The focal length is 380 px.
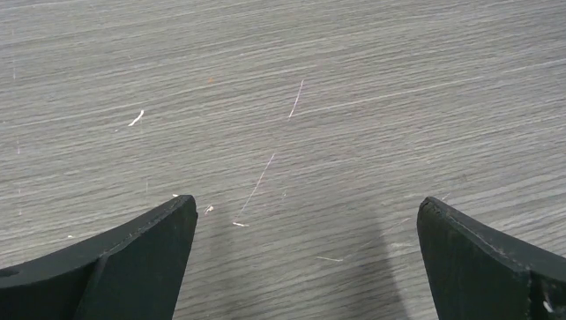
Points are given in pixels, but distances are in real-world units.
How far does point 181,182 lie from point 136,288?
10.6 centimetres

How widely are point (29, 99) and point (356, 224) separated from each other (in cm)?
20.4

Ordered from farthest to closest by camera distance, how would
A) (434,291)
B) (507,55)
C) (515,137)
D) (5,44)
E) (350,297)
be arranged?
(5,44)
(507,55)
(515,137)
(350,297)
(434,291)

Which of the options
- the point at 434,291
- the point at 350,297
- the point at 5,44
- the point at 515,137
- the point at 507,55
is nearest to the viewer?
the point at 434,291

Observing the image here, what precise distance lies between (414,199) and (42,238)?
0.617 feet

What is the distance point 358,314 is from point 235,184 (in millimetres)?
88

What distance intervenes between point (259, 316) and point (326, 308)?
0.100 feet

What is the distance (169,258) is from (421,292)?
0.382ft

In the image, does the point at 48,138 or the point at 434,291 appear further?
the point at 48,138

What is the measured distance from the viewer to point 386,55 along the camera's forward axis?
239 millimetres

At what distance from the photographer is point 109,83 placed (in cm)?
23.8

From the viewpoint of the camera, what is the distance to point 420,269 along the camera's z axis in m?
0.179

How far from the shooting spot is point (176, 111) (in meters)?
0.226

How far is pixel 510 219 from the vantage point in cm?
18.7

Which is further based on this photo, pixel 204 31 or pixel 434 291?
pixel 204 31

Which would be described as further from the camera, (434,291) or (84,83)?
(84,83)

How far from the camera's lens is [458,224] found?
10.6cm

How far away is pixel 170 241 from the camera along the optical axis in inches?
5.01

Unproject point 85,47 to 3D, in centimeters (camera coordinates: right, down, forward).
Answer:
(-12.6, -7.2, 25.2)

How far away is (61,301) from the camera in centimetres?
7.4

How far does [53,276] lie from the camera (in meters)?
0.075

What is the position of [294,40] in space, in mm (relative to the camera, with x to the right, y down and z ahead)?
(8, -78, 248)

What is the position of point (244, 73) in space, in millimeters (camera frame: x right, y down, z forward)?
(-23, -53, 237)
